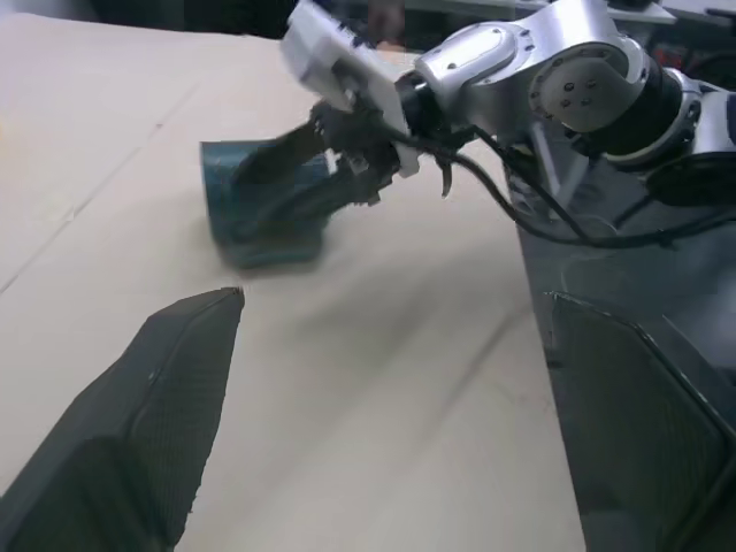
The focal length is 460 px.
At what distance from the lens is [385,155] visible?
278mm

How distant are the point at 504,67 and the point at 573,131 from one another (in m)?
0.068

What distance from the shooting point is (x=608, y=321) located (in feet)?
0.260

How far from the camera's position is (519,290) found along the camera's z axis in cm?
35.1

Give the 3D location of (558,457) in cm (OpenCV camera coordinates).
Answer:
(10.8, 10.2, 25.6)

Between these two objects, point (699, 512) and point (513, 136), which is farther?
point (513, 136)

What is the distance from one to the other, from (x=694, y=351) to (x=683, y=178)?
0.287m

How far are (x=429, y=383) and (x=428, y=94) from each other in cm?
17.8

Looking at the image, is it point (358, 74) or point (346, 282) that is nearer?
point (358, 74)

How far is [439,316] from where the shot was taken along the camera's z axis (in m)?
0.325

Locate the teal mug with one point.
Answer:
(261, 209)

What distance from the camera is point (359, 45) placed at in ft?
0.804

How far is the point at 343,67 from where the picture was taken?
24.4 cm

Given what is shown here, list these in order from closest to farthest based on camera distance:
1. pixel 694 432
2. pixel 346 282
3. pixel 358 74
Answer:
pixel 694 432
pixel 358 74
pixel 346 282

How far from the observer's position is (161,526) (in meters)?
0.066

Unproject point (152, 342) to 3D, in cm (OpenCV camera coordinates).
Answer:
(-3.3, 1.0, 7.0)

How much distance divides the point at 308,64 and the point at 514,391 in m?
0.228

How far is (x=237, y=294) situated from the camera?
98mm
